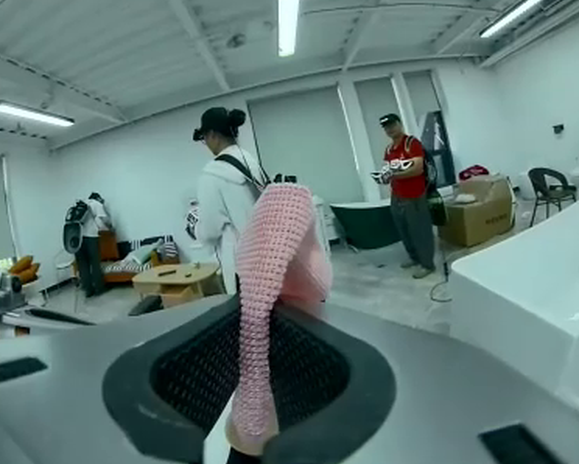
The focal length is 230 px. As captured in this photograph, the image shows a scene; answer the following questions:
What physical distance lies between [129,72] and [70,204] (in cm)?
278.7

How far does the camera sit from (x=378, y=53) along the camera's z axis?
9.880ft

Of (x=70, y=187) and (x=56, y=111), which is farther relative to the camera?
(x=70, y=187)

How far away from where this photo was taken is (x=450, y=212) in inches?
100.90

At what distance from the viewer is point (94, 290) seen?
9.404 ft

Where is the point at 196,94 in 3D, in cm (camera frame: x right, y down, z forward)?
(-138.4, -204.8, 294.1)

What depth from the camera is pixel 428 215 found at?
211.6cm

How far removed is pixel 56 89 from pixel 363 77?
14.723 feet

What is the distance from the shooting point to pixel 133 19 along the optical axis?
122.8 centimetres

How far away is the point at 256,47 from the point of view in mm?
2349

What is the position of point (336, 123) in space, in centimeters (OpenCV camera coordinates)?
(81.7, -172.7, 354.9)

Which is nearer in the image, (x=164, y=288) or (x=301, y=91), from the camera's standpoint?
(x=164, y=288)

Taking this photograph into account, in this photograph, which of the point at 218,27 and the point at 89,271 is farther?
the point at 89,271

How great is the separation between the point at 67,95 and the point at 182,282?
269.2 cm

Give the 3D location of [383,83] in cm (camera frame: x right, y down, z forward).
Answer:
(171.3, -245.6, 342.6)

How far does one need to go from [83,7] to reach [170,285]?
8.827 ft

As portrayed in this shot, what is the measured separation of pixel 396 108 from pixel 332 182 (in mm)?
1735

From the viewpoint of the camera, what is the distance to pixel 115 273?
3.049 m

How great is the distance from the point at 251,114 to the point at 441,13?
3.251 metres

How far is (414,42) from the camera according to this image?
2901 mm

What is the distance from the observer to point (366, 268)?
2.706 m
